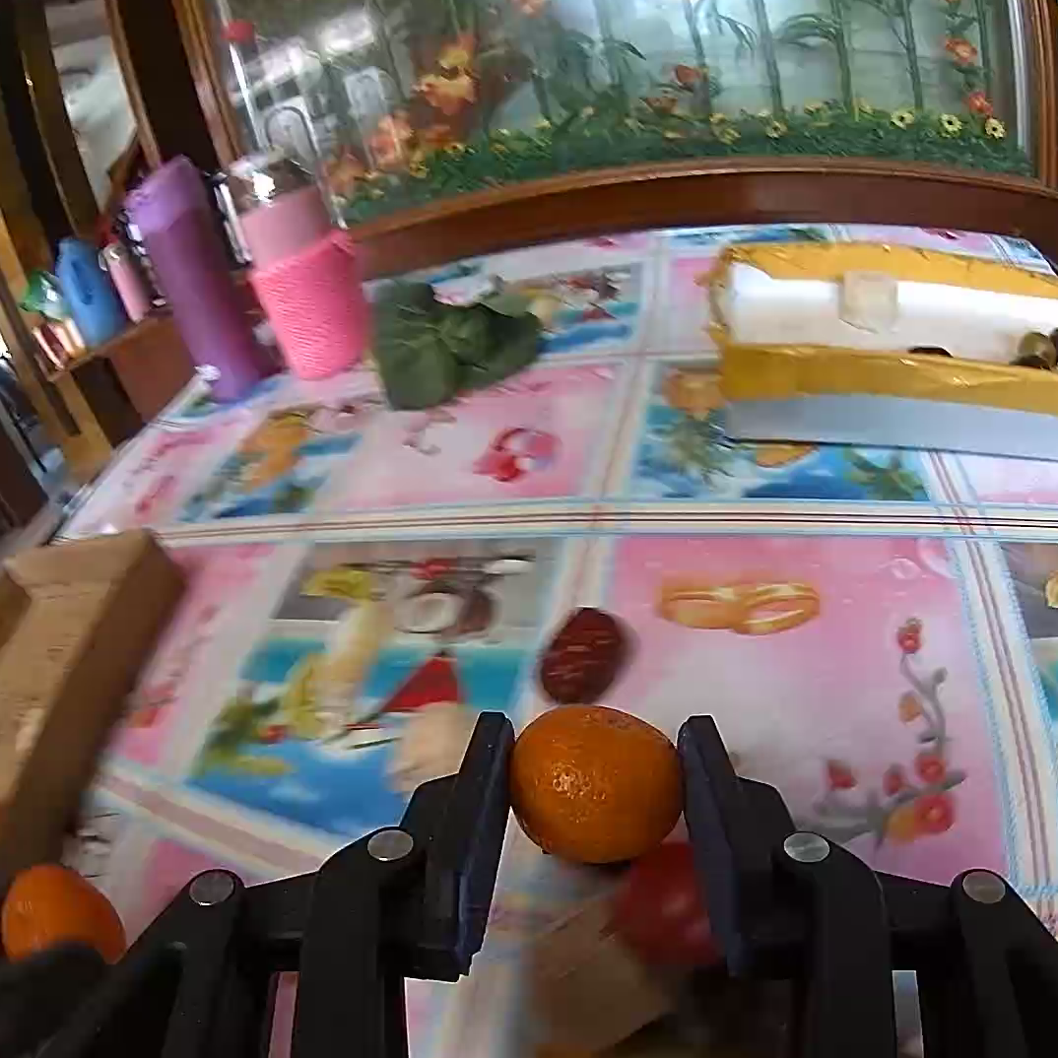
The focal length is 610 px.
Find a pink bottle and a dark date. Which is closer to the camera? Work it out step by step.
Pink bottle: pixel (301, 288), depth: about 36.1 cm
Dark date: pixel (582, 654), depth: about 17.2 cm
Comparison: 17.2 < 36.1
Closer: dark date
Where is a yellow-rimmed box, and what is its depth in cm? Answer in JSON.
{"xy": [974, 386], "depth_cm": 19.7}
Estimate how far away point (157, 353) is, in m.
1.219
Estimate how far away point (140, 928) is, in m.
0.136
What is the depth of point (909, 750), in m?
0.147
